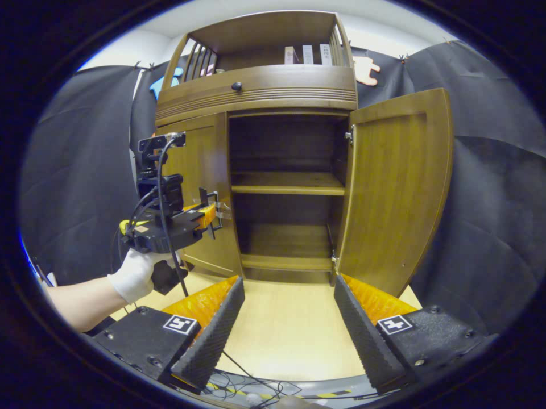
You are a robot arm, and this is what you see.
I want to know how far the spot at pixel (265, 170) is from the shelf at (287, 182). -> 10.9 inches
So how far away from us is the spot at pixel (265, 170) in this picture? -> 29.9 inches
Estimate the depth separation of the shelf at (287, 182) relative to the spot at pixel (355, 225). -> 5.2 inches
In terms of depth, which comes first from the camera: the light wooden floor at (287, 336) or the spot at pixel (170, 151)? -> The light wooden floor at (287, 336)
